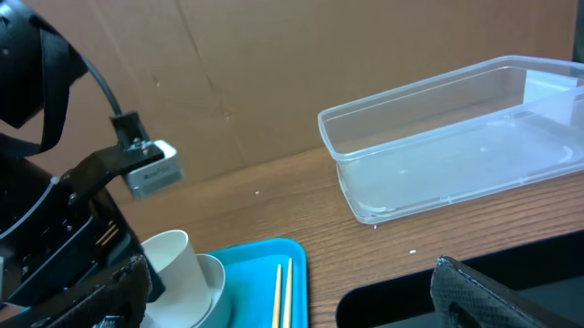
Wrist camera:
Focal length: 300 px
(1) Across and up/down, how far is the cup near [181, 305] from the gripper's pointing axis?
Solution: 104 millimetres left; 169 millimetres down
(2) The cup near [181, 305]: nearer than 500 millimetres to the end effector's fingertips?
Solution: Yes
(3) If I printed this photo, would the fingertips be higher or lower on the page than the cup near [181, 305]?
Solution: Higher
